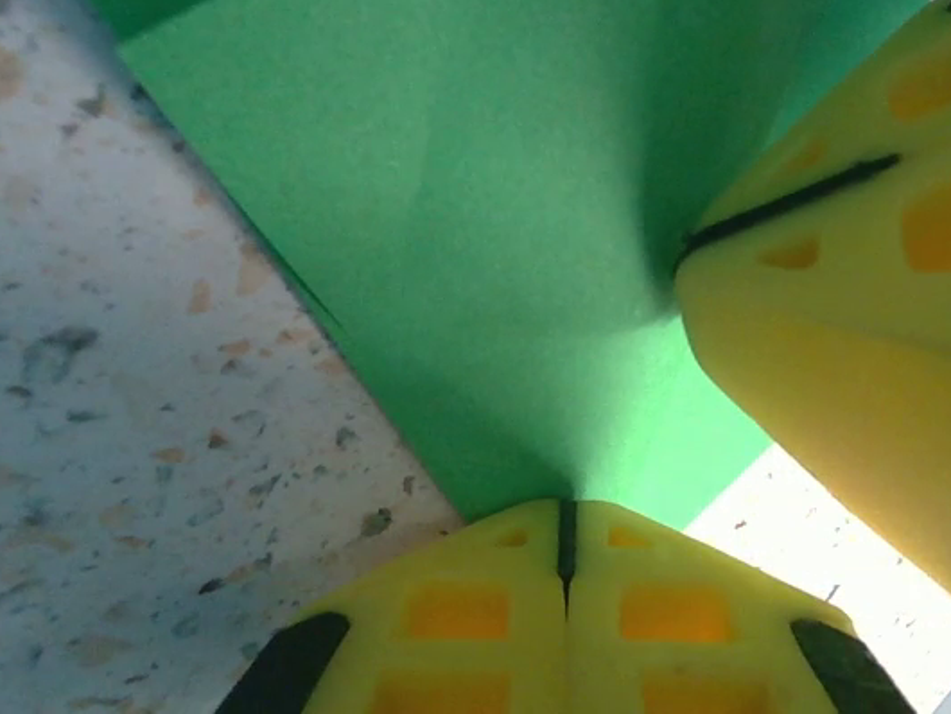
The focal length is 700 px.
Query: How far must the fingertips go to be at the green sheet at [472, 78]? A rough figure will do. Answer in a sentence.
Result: From the fingertips, the distance to the green sheet comes to 60 mm.
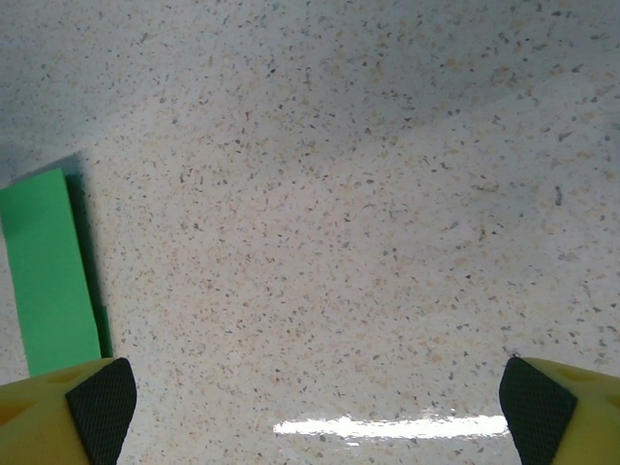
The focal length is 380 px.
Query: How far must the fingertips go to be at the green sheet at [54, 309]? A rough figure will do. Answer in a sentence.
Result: From the fingertips, the distance to the green sheet comes to 286 mm.
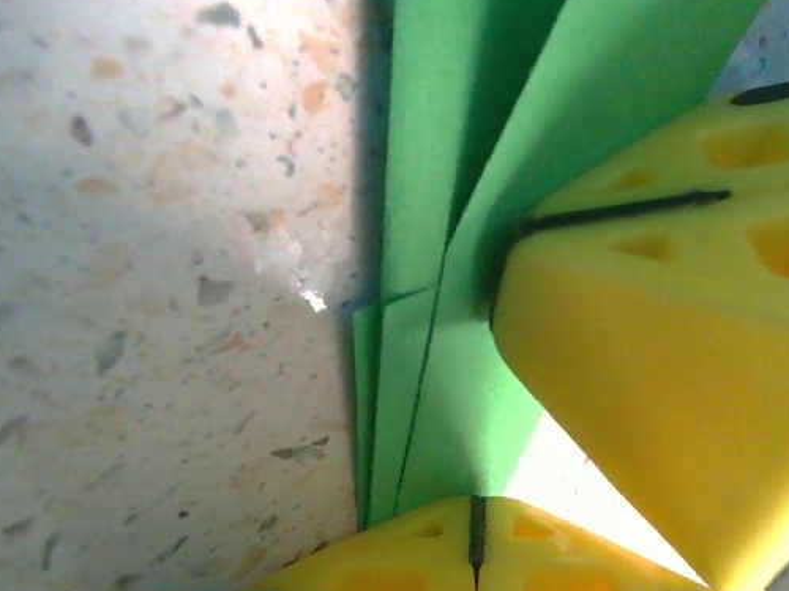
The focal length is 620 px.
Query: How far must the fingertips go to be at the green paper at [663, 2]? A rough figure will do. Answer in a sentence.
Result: From the fingertips, the distance to the green paper at [663, 2] comes to 75 mm.
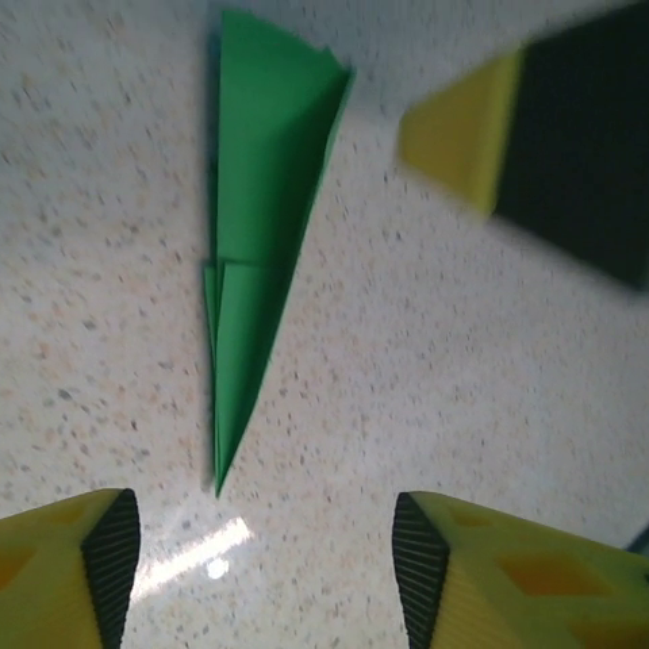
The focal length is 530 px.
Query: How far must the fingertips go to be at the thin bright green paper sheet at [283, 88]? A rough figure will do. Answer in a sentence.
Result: From the fingertips, the distance to the thin bright green paper sheet at [283, 88] comes to 196 mm.
